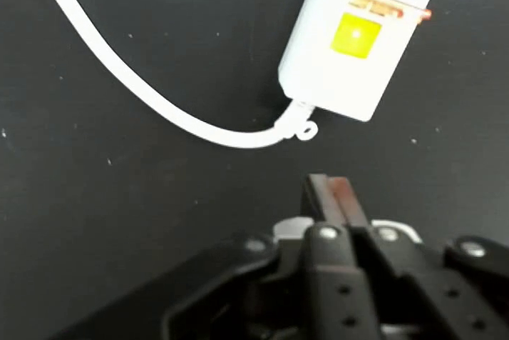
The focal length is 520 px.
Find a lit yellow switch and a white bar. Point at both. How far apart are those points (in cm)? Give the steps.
Lit yellow switch: at (356, 36), depth ≈ 26.1 cm
White bar: at (336, 77), depth ≈ 27.1 cm
Difference in the image plane ≈ 2.1 cm
Depth difference = 27.1 - 26.1 = 1.0 cm
Straight-line distance = √(difference in the image plane² + depth difference²) = √(2.1² + 1.0²) = 2.3 cm
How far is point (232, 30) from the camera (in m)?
0.293
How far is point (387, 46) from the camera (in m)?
0.264
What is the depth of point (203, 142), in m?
0.327
